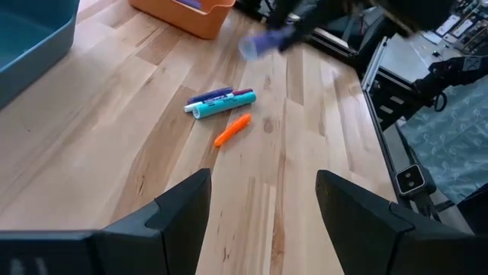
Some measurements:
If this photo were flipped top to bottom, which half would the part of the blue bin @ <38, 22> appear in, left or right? Left
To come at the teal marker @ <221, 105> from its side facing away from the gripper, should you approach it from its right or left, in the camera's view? Left
